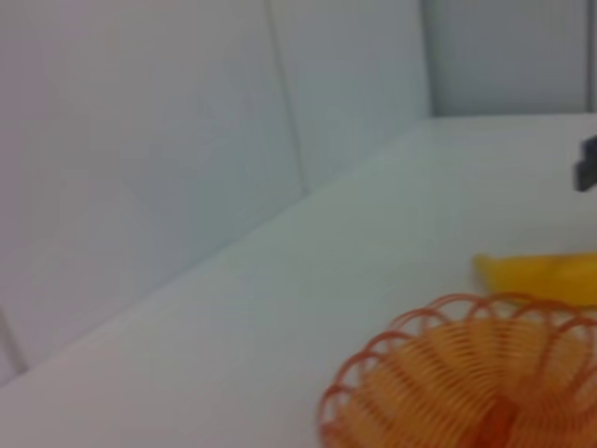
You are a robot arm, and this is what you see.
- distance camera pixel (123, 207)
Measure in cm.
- 52.3cm.
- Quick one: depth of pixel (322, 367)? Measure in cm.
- 39.7cm.
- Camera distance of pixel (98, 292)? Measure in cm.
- 51.4cm.
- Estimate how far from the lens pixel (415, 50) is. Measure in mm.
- 917mm.
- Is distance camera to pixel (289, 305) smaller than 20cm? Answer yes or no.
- No.
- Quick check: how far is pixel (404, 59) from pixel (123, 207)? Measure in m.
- 0.551m.
